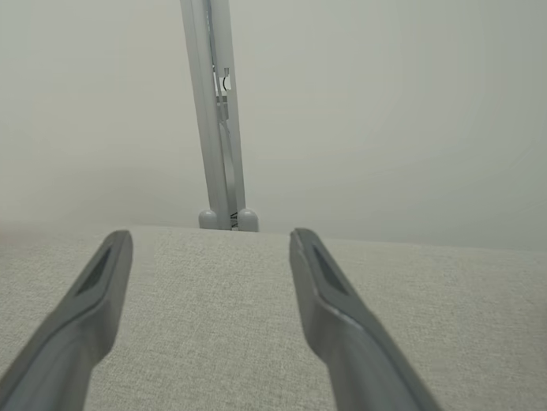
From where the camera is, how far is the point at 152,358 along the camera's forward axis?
9.85 inches

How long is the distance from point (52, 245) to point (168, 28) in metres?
0.41

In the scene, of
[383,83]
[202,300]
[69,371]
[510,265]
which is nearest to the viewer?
[69,371]

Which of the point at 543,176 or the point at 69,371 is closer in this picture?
the point at 69,371

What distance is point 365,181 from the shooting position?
0.69m

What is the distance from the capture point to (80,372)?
0.218 feet

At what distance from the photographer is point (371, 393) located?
67mm

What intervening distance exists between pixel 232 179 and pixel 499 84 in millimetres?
428

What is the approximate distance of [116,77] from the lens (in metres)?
0.67

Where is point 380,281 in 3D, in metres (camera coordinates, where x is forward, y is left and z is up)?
(0.337, -0.085, -0.062)

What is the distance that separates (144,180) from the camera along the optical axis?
75.6 centimetres

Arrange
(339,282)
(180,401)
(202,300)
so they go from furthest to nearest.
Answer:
(202,300)
(180,401)
(339,282)

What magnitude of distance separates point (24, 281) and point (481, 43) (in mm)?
630

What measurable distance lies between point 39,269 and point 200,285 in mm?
173

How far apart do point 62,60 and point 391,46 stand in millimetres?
565

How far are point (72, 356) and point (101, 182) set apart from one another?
0.79 m

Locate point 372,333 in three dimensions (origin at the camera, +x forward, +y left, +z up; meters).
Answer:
(0.077, -0.018, -0.024)

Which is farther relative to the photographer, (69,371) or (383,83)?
(383,83)

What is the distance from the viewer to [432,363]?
0.25 metres

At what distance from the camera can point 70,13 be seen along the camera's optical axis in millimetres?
634

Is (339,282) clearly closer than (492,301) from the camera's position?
Yes

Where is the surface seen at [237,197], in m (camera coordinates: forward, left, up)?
(0.753, 0.071, 0.015)

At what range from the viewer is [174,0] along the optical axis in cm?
60.5
